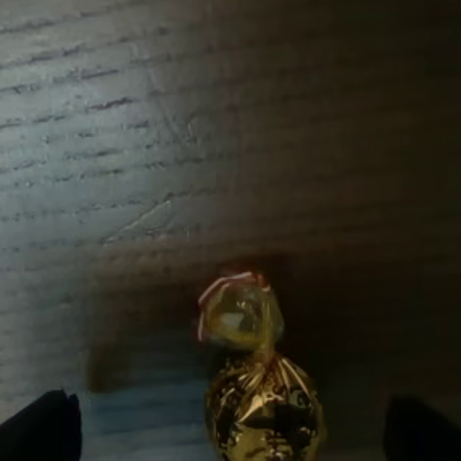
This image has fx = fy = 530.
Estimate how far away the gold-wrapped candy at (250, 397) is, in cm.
9.6
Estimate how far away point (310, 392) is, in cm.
9.6
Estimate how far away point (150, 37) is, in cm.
9.2
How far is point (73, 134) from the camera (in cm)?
9.5
